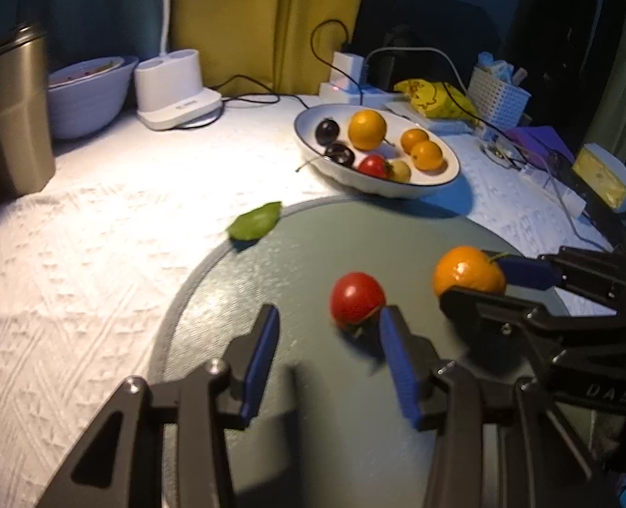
Camera distance of point (x=265, y=270)?
[a] 17.3 cm
[b] 70.0 cm
[c] 43.9 cm
[d] 27.6 cm
[a] 17.3 cm
In this image, which is closer: point (x=251, y=88) or point (x=258, y=188)?
[a] point (x=258, y=188)
[b] point (x=251, y=88)
[a] point (x=258, y=188)
checking depth order, point (x=524, y=143) or point (x=519, y=244) nearer the camera?
[a] point (x=519, y=244)
[b] point (x=524, y=143)
[a] point (x=519, y=244)
